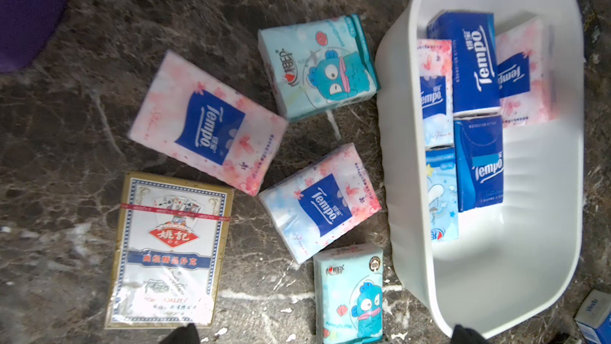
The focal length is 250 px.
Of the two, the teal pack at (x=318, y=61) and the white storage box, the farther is the white storage box.
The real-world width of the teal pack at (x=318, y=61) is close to 7 cm.
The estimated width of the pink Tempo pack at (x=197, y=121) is 5 cm.
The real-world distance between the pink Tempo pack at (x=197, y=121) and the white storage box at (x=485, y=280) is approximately 28 cm.
